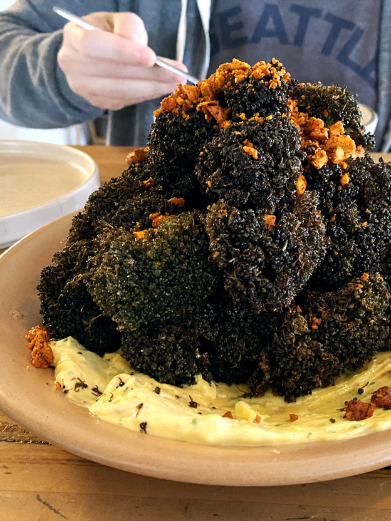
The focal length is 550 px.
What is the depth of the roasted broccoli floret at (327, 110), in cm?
27.9
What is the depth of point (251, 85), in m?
0.247
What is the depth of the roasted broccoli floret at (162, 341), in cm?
25.3
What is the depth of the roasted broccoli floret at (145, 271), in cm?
24.1
